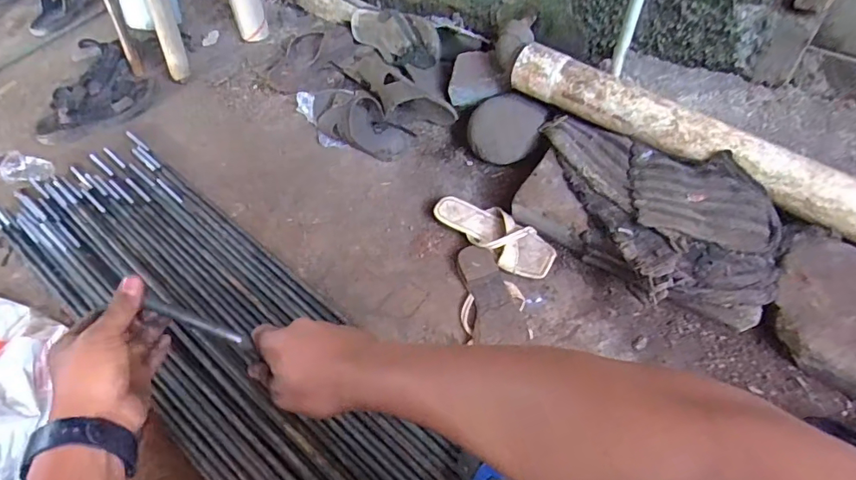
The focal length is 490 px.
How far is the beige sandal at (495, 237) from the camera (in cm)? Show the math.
Edges: (437, 201), (550, 269)
Physical size ~ 24.6 cm
Size in pixels = sqrt((550 - 437)**2 + (269 - 201)**2) = 132 px
Depth = focal length * physical size / size in pixels = 490 * 24.6 / 132 = 91.3 cm
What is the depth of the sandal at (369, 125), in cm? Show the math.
Edges: (314, 99), (411, 145)
Physical size ~ 24.2 cm
Size in pixels = sqrt((411 - 314)**2 + (145 - 99)**2) = 107 px
Depth = focal length * physical size / size in pixels = 490 * 24.2 / 107 = 110.8 cm
